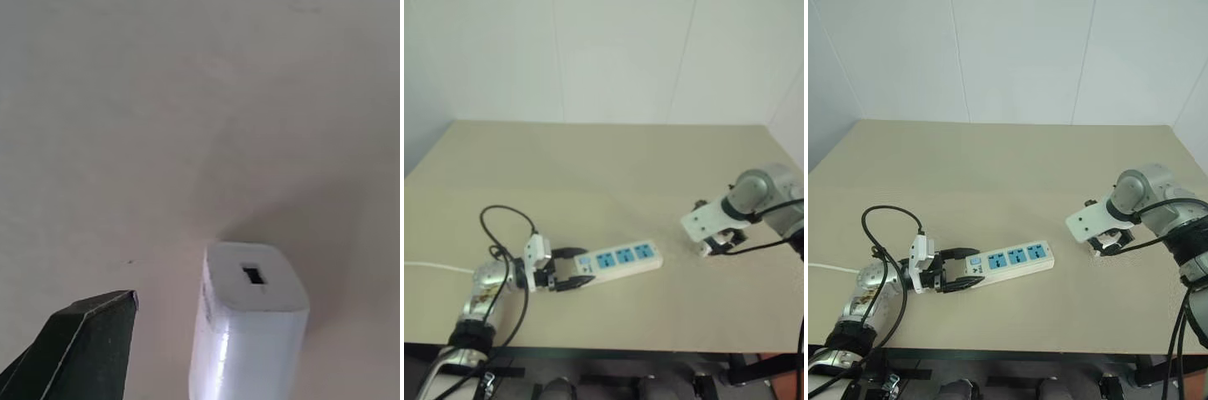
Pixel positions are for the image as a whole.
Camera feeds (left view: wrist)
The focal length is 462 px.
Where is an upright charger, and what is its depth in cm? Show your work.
Position in the image: (246, 346)
Edge pixels: (192, 345), (298, 358)
Span in pixels = √((298 − 192)² + (358 − 345)²) = 107 px
Physical span ≈ 2.8 cm
Distance from the camera = focal length × physical span / span in pixels = 462 × 2.8 / 107 = 12.1 cm
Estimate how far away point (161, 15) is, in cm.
11.1
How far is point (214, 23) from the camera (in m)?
0.115
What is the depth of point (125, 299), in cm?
9.7
